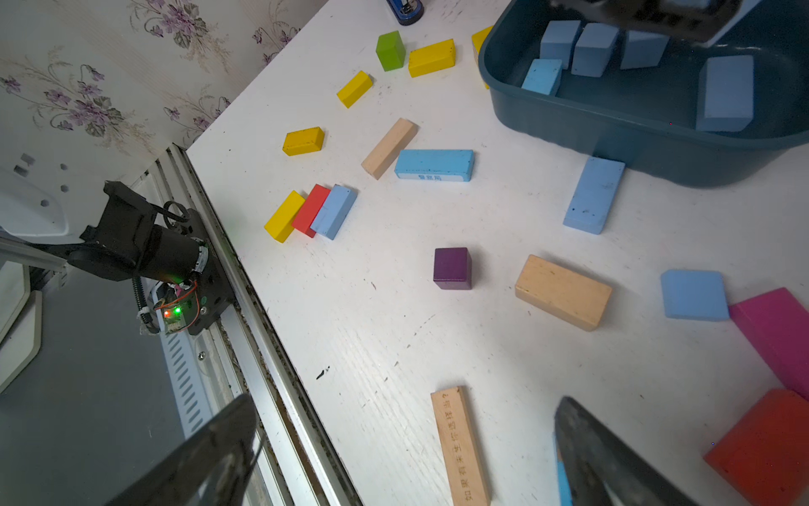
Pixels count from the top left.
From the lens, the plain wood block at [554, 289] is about 0.213 m away.
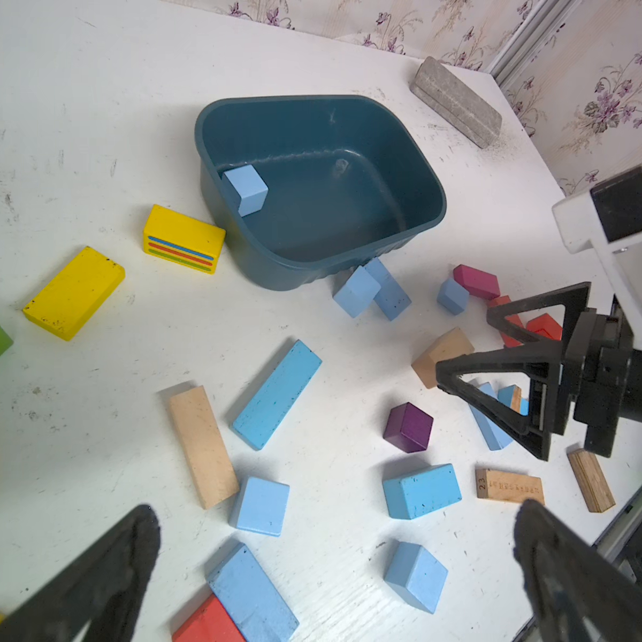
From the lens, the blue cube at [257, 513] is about 0.237 m away.
